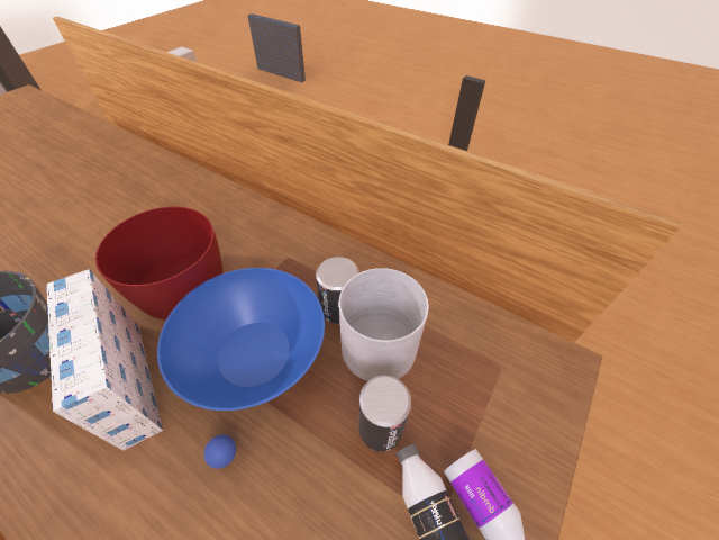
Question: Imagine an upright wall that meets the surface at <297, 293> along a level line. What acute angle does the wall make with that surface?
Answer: 33°

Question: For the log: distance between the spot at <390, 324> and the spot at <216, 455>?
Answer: 339 mm

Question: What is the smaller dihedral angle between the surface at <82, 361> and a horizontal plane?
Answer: 0°

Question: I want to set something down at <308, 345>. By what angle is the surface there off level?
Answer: 50°

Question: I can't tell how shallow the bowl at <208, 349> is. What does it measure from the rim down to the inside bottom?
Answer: 78 mm

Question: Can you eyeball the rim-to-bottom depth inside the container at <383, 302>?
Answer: 130 mm

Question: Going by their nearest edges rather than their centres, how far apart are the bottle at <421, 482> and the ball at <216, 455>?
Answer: 226 mm

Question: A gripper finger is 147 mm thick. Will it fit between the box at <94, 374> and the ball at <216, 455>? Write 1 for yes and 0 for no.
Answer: 0

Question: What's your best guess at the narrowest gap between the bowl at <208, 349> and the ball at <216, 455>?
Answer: 39 mm

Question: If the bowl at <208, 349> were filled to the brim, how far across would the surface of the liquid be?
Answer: 247 mm

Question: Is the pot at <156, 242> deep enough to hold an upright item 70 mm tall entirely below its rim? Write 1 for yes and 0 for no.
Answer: 1

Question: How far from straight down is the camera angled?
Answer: 40°

